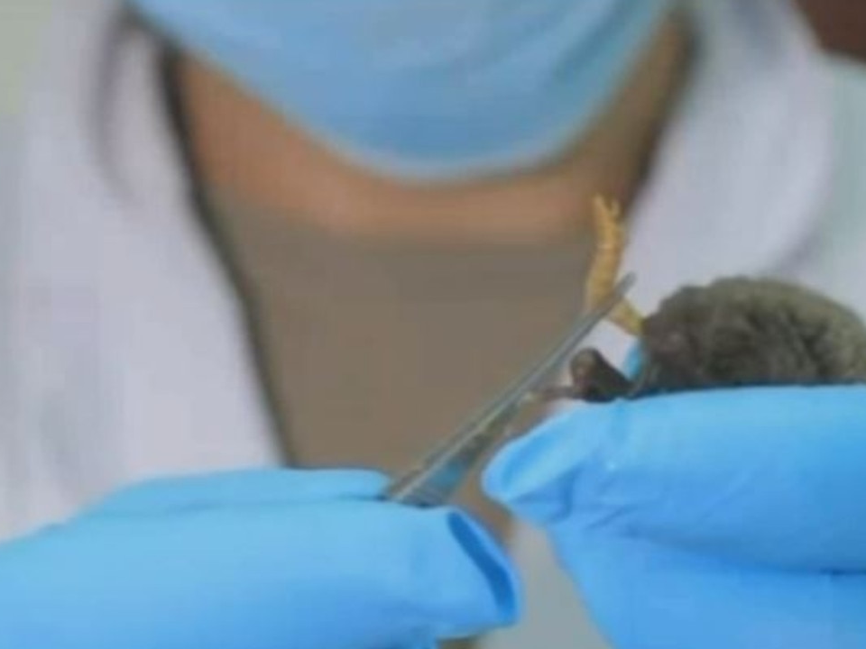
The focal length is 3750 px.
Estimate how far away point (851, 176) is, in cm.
76.4
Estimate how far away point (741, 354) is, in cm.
59.9
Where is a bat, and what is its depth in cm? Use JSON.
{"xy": [726, 334], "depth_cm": 59.4}
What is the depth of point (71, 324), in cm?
73.0
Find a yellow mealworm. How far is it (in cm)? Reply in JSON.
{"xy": [610, 264], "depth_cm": 62.6}
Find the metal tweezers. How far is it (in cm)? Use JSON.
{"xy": [493, 418], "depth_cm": 58.7}
